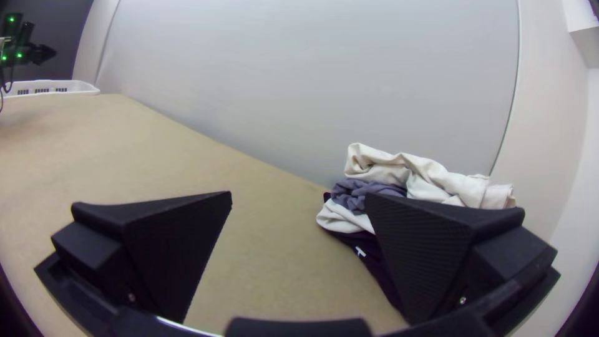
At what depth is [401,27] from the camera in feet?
1.68

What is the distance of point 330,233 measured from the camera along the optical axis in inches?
14.05

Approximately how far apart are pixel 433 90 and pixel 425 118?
0.09 metres

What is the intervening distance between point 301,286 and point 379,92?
512mm

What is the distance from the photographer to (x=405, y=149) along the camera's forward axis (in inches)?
22.48

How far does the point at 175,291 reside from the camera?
0.05 m

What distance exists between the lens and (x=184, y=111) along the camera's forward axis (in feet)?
2.15

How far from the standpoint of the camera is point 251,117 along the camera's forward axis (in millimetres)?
622

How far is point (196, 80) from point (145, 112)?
8.81 inches

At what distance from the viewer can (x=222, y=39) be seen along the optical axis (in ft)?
1.96

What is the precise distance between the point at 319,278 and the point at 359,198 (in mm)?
136

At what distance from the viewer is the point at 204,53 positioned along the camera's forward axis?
0.61 metres

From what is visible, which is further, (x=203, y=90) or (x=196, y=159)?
(x=203, y=90)

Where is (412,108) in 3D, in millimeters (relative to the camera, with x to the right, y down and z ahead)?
(321, -100, 551)

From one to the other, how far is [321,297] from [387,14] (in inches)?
26.83

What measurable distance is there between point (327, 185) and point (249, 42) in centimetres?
48.8

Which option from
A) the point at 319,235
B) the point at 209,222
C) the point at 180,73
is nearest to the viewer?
the point at 209,222

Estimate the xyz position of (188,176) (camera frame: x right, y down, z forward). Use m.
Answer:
(-0.212, 0.063, 0.367)

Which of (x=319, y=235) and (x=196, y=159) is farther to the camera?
(x=196, y=159)

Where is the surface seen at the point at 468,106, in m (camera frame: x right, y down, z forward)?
(0.531, -0.116, 0.517)

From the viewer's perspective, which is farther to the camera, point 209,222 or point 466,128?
point 466,128

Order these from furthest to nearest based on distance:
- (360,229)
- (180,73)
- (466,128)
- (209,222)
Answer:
(180,73) > (466,128) > (360,229) > (209,222)

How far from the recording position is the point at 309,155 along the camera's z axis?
0.61 metres
